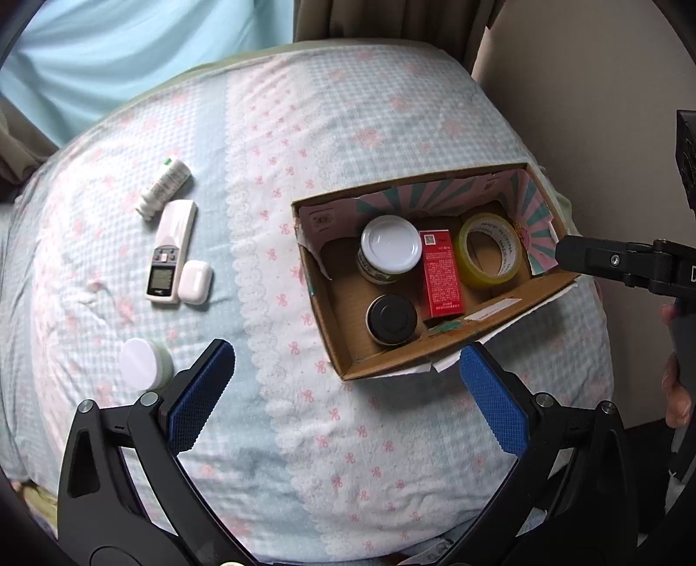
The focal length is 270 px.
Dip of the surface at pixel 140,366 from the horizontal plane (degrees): 4
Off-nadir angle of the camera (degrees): 14
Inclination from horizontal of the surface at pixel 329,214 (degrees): 81
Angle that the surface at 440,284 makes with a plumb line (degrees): 88
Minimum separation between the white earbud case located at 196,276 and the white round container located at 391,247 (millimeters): 190
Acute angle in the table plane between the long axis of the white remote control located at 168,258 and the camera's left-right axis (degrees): 89
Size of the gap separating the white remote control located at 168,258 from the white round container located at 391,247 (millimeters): 235
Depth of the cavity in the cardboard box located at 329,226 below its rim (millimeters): 93
